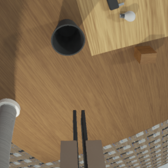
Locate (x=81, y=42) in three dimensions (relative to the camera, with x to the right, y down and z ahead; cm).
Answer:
(-0.5, -9.6, 35.7)

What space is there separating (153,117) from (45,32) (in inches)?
24.62

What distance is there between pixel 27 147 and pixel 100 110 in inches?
17.26

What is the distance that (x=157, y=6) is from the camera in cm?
39.3

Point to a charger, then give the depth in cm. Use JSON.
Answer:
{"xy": [113, 2], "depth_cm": 36.5}

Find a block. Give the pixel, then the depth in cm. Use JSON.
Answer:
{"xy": [145, 54], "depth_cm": 43.1}

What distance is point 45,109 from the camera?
58.7 centimetres

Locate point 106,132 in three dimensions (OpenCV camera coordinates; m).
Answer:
(0.113, 0.237, 0.737)

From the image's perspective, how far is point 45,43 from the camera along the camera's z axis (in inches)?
16.78

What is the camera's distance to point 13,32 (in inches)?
15.39

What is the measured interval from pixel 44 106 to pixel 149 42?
17.04 inches

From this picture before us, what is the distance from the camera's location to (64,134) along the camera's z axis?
0.70m

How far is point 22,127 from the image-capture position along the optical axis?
64.1 centimetres

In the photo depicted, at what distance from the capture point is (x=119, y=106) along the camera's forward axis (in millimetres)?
628

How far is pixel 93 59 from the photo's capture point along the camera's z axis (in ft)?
1.57

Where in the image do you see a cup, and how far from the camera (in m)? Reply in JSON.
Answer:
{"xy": [67, 38], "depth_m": 0.414}

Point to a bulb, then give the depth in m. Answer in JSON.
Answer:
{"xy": [128, 16], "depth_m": 0.381}
